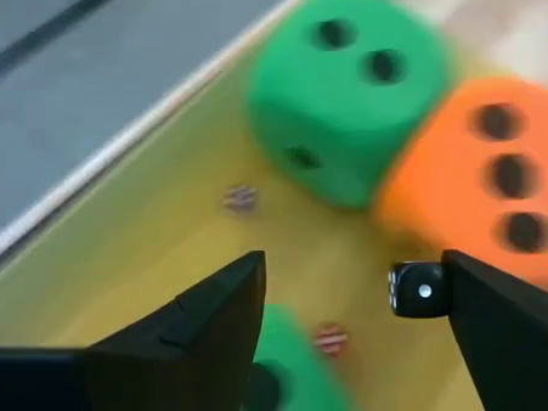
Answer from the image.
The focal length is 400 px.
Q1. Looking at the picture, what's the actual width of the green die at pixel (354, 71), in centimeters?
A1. ~7.6 centimeters.

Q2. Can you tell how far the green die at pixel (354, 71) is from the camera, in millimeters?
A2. ~170 millimeters.

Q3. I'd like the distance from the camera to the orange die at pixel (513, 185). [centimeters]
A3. ~14.8 centimeters.

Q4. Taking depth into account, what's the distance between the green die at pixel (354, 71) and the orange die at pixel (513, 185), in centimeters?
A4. ~8.0 centimeters.

